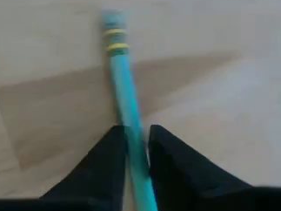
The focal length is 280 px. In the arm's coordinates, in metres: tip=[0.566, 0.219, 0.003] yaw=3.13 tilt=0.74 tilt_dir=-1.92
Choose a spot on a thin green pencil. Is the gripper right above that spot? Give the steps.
Thin green pencil: pixel (121, 71)
Where the gripper would land: (133, 137)
Gap right in the image ≈ -0.012 m
Gap up in the image ≈ 0.018 m
Image right, in the arm's axes = (cos(yaw), sin(yaw)) = (cos(3.13), sin(3.13)) = (-1.000, 0.012)
Image up, in the arm's axes = (-sin(yaw), cos(yaw)) = (-0.012, -1.000)
Move = gap right · image right + gap up · image up = -0.012 · (-1.000, 0.012) + 0.018 · (-0.012, -1.000) = (0.012, -0.018) m
New position = tip + move = (0.566, 0.219) + (0.012, -0.018) = (0.578, 0.201) m
Distance to move = √(0.012² + (-0.018)²) = 0.022 m
Lined up (within 0.02 m)? 0.022 ≥ 0.02, so no
